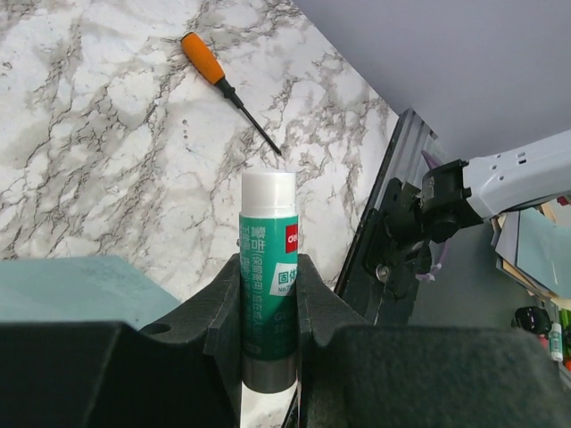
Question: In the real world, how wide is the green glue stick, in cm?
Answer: 1.8

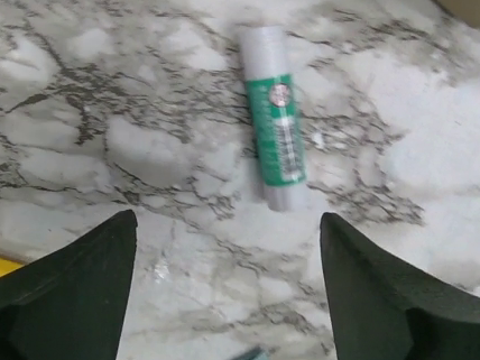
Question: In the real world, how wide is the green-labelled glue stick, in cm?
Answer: 1.9

